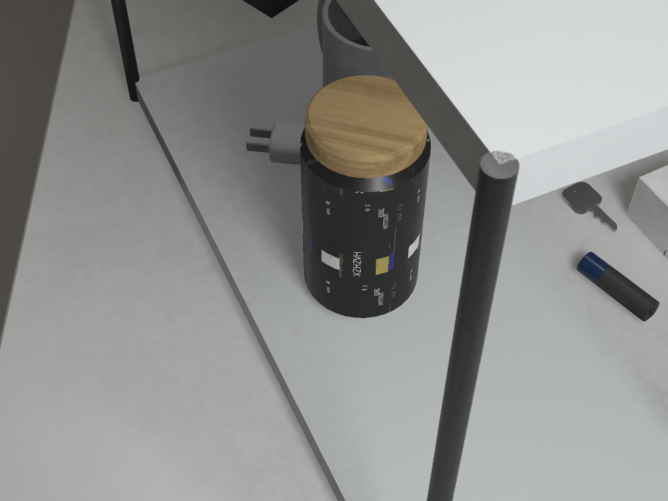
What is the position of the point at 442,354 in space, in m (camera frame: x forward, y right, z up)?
(0.583, 0.059, -0.057)

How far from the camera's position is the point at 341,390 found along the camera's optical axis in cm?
56.9

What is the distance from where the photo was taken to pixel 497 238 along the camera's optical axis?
258 millimetres

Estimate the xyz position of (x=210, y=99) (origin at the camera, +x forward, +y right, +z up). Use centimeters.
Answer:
(70.9, -8.2, 10.0)

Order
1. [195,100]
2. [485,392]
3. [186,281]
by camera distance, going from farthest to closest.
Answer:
[195,100] > [186,281] > [485,392]

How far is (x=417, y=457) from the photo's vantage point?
21.41 inches

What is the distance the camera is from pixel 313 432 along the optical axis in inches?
21.77

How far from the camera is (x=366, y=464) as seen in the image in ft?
1.776

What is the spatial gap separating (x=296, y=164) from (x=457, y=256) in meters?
0.119

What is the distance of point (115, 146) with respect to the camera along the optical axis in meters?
0.705

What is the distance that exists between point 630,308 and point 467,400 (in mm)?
326

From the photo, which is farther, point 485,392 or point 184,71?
point 184,71

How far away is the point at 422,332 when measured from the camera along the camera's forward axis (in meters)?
0.592

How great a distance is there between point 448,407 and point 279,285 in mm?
299

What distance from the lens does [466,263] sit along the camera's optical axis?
270 millimetres

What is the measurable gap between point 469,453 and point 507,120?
1.059 feet

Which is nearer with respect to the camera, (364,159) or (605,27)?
(605,27)
